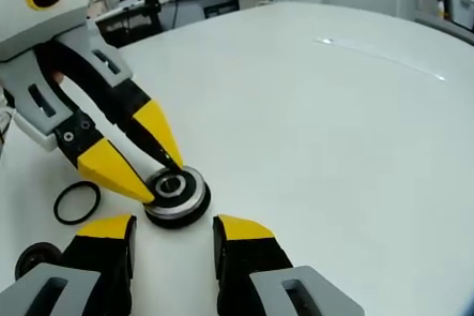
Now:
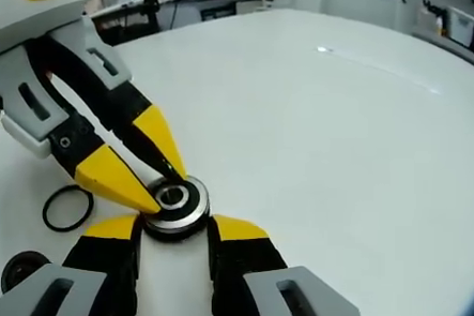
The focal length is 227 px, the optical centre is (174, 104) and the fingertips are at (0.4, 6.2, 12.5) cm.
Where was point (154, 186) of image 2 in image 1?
[155, 177]
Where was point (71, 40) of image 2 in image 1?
[76, 42]
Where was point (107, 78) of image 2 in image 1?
[110, 77]
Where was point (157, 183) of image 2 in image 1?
[158, 174]
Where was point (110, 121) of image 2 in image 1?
[114, 116]
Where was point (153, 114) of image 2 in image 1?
[152, 108]
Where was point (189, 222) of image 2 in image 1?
[186, 208]
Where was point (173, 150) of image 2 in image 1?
[171, 142]
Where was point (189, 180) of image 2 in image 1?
[187, 170]
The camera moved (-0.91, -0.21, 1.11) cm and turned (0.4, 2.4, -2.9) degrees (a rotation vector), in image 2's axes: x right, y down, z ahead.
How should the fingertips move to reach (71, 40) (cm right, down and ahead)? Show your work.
In image 1: (76, 42)
Lens distortion: too large to triangulate
Depth ≈ 13.1 cm
Right of the camera ≈ -6.7 cm
Down from the camera ≈ -4.1 cm
Offset = (right, down, depth) - fingertips = (-6.7, -4.1, 13.1) - (0.4, 6.2, 12.5) = (-7.1, -10.3, 0.6) cm
Is that point where the fingertips would close? no
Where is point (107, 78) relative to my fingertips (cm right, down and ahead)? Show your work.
In image 1: (110, 77)
Lens distortion: small
With the camera's turn undone = (110, 77) rotated by (-0.4, -2.4, 2.9) degrees = (101, 75)
Parallax in x = 101 - 107 = -6 px, too small to triangulate
Depth ≈ 13.2 cm
Right of the camera ≈ -4.1 cm
Down from the camera ≈ -1.5 cm
Offset = (right, down, depth) - fingertips = (-4.1, -1.5, 13.2) - (0.4, 6.2, 12.5) = (-4.5, -7.7, 0.7) cm
Is that point where the fingertips would close? no
